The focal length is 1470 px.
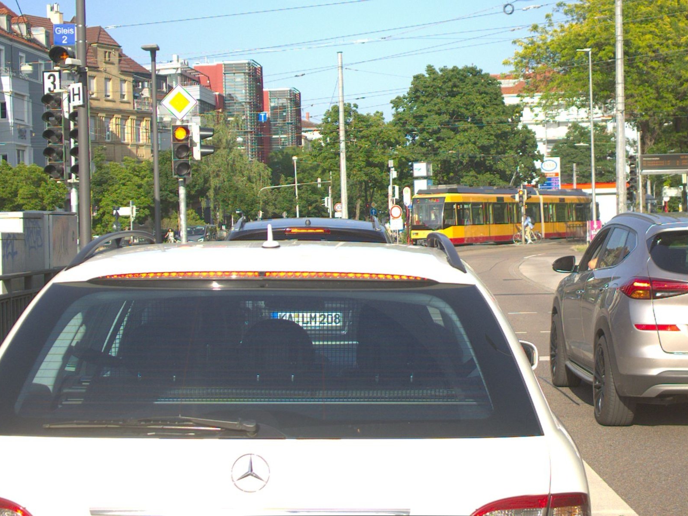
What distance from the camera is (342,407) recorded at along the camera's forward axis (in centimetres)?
351

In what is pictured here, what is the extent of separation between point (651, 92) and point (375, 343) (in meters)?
66.2

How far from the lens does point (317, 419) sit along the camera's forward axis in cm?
366

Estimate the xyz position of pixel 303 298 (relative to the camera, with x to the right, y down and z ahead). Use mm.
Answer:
(-104, 102, 3743)

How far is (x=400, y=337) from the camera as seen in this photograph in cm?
356

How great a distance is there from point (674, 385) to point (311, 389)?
24.2ft

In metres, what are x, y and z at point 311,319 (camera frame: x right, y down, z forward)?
(-0.08, 0.14, 3.46)

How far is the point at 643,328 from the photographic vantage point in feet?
34.3

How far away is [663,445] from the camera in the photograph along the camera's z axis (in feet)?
34.3

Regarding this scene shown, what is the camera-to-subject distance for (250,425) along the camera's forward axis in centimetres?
332

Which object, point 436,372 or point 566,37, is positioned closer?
point 436,372

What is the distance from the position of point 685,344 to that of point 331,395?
7.35m

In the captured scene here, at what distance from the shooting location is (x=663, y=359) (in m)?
10.5

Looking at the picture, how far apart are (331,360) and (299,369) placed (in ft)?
1.95

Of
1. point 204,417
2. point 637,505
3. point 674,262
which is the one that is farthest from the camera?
point 674,262

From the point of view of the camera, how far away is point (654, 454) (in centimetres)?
1014

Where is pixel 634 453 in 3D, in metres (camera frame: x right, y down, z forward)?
(1.99, 1.33, 10.07)

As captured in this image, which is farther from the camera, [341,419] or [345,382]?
[341,419]

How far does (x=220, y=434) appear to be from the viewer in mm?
3351

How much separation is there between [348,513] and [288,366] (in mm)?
384

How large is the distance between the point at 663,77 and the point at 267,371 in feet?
220

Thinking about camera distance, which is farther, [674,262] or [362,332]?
[674,262]

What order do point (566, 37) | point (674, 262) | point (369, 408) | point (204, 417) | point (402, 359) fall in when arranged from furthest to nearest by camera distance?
point (566, 37) > point (674, 262) > point (369, 408) > point (402, 359) > point (204, 417)
